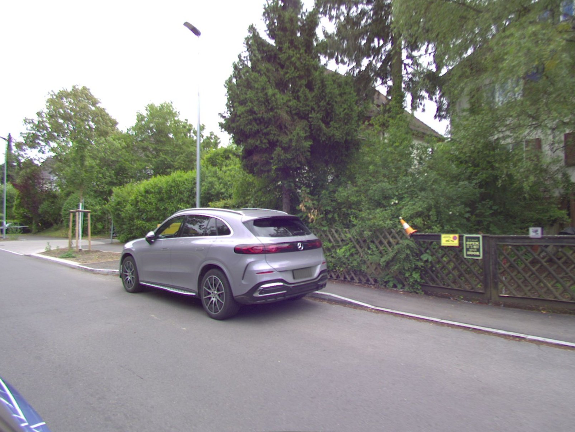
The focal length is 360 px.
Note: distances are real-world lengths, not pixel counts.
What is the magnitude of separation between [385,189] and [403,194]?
0.59 metres

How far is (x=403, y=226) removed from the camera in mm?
6987

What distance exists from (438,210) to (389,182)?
4.02 feet

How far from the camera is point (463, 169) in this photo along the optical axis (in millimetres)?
9025

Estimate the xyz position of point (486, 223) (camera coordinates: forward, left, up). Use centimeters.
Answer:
(975, -547, -20)

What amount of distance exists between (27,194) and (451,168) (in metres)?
41.0

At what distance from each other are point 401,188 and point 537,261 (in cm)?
330

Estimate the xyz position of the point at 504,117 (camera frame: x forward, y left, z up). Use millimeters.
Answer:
(6778, -4141, 1825)

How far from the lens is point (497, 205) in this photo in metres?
9.52

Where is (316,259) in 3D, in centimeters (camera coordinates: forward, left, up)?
(553, -45, -65)

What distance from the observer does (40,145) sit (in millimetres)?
37568

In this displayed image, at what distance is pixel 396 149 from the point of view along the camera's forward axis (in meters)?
8.14

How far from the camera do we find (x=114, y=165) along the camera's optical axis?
101ft

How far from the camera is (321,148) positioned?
970 cm

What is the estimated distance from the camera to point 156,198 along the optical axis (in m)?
19.2

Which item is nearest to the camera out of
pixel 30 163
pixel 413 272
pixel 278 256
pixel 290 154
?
pixel 278 256

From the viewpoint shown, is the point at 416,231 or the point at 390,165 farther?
the point at 390,165

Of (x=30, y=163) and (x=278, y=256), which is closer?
(x=278, y=256)

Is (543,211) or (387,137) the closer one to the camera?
(387,137)

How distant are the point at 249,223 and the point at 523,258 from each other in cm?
435

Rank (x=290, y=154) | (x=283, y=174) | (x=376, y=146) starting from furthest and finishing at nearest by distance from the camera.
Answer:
1. (x=283, y=174)
2. (x=376, y=146)
3. (x=290, y=154)

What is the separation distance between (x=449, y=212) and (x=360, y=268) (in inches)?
85.5

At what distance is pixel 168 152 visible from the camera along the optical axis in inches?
1335
